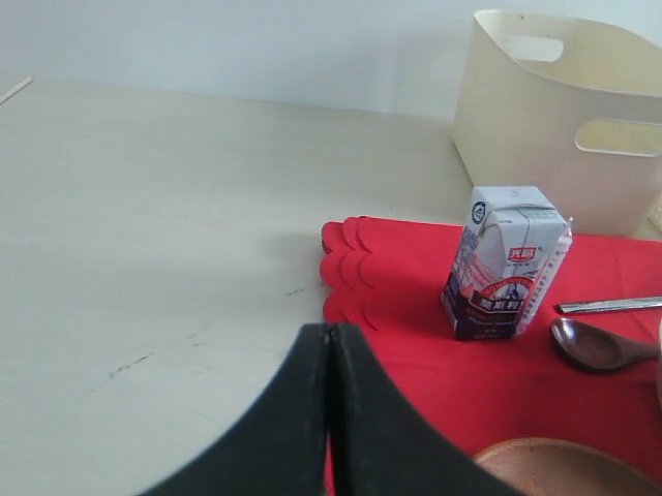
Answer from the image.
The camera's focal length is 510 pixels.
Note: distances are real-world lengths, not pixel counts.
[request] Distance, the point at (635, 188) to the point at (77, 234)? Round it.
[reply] 47 centimeters
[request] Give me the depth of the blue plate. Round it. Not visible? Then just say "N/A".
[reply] N/A
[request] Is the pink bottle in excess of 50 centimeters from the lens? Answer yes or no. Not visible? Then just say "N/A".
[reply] N/A
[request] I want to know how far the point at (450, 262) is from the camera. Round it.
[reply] 41 centimeters
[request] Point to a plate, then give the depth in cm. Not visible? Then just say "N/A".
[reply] (560, 470), 28 centimeters
